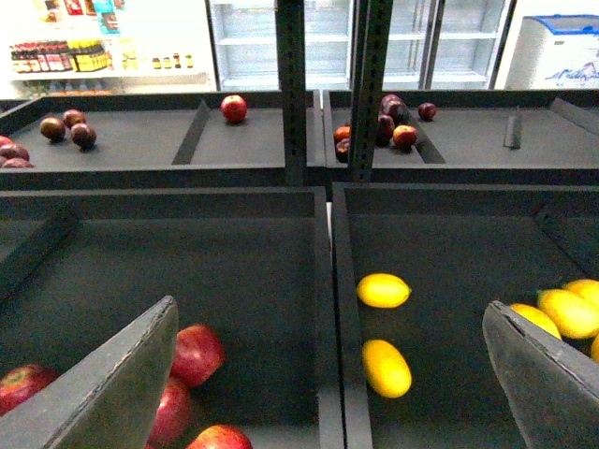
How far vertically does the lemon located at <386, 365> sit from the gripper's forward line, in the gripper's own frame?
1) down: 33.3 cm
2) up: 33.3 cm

1

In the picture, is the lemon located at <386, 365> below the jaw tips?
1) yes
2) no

1

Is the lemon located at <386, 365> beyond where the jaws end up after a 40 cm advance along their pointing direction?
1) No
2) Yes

1

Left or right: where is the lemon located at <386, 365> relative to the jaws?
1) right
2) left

1

